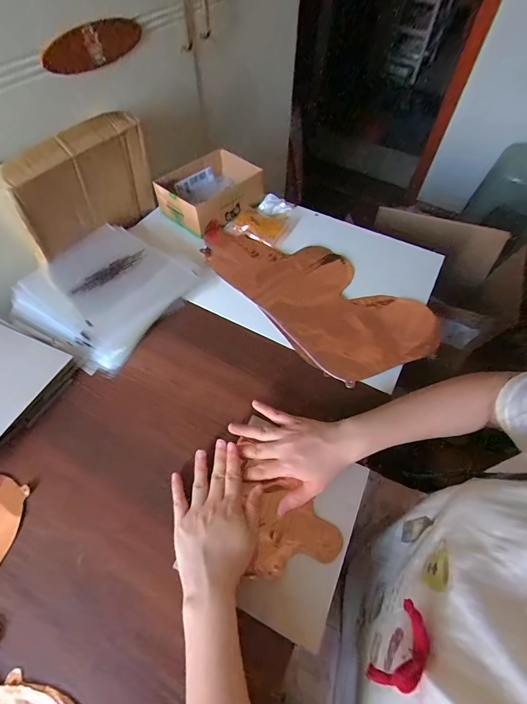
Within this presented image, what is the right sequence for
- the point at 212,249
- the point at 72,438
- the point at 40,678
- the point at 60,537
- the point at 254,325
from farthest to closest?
the point at 212,249
the point at 254,325
the point at 72,438
the point at 60,537
the point at 40,678

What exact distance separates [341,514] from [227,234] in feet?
1.754

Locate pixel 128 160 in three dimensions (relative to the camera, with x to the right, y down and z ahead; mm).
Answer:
(-237, -336, 585)

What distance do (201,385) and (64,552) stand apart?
0.813 feet

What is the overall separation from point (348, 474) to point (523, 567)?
201 millimetres

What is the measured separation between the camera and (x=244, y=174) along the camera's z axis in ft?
2.371

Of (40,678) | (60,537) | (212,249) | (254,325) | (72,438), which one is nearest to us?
(40,678)

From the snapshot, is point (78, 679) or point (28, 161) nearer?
point (78, 679)

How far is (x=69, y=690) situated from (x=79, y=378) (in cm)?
33.8

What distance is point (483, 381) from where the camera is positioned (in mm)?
400

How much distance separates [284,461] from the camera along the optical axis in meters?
0.398

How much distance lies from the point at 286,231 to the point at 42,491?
1.917 ft

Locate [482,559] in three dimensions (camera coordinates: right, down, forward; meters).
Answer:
(0.163, 0.154, 0.246)

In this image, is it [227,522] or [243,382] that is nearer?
[227,522]

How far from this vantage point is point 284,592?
343mm

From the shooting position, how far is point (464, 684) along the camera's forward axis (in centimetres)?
19.9

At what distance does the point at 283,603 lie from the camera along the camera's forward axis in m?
0.337

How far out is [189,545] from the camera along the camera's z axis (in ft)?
1.133

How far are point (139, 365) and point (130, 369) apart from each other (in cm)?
1.4

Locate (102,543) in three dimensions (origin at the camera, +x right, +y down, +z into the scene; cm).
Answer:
(-18.1, 21.5, 37.3)

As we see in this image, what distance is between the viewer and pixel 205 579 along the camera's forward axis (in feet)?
1.054

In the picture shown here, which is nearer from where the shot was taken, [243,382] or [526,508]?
[526,508]

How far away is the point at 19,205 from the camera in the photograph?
472mm
